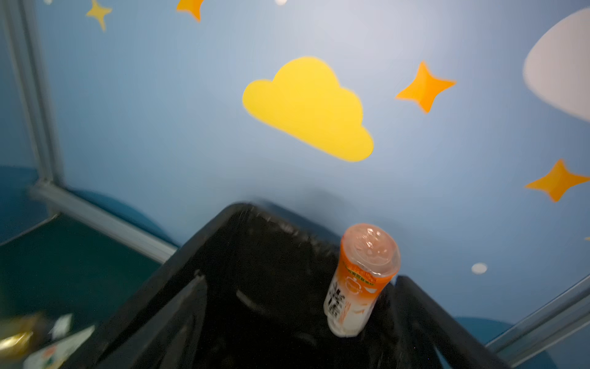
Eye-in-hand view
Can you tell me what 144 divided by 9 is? It's 16.
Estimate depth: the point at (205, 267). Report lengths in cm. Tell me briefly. 27.9 cm, roughly.
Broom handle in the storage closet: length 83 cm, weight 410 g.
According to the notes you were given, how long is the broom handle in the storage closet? The broom handle is 83 cm long.
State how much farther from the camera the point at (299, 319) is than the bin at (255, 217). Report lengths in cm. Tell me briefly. Just about 6.1 cm.
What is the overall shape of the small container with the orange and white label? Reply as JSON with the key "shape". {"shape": "cylinder"}
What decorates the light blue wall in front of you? The wall is decorated with cartoon-style clouds, stars and dots.
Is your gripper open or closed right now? My gripper looks open, with its two dark fingers spread apart.
